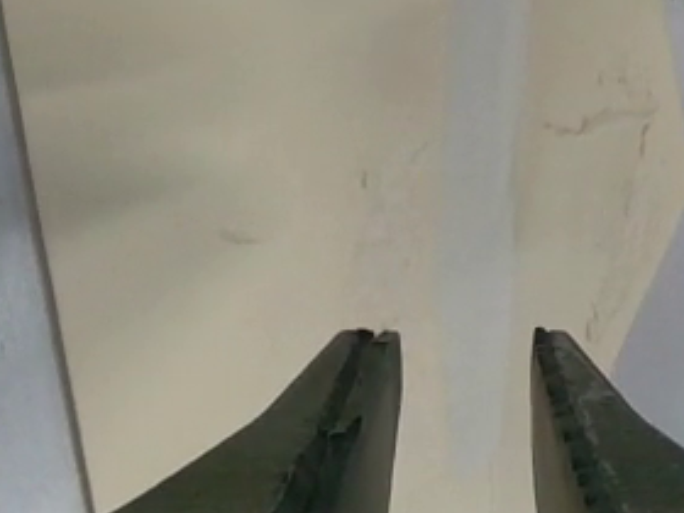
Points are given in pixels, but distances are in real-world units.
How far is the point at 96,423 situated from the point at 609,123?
0.152 m

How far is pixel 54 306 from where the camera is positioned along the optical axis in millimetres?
174

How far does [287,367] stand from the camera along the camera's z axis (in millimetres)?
214

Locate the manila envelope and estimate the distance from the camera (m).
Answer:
(228,64), 0.183 m

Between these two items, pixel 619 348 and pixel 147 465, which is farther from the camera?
pixel 619 348

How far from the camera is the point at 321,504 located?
8.7 cm

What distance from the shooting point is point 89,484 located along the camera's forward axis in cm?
18.9

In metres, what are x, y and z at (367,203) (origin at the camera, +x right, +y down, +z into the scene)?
(0.007, -0.010, 0.215)

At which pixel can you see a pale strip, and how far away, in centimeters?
(484, 186), 24.1 centimeters

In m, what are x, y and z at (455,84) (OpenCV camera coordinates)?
(0.025, -0.036, 0.223)

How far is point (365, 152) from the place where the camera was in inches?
8.32

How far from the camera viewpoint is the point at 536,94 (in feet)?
0.801

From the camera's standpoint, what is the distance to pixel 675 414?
356mm

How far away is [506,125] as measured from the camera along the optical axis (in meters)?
0.241

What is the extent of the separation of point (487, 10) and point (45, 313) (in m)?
0.110

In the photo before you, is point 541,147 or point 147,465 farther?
point 541,147

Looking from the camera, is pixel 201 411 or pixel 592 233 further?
pixel 592 233

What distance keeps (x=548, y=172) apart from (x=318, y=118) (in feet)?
0.260

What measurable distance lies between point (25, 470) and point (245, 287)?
4.8 centimetres
